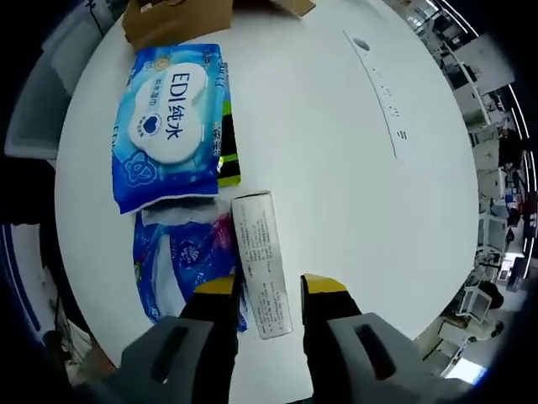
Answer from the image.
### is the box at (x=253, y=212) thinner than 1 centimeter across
Nope.

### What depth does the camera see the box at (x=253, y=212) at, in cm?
About 11.5 centimeters.

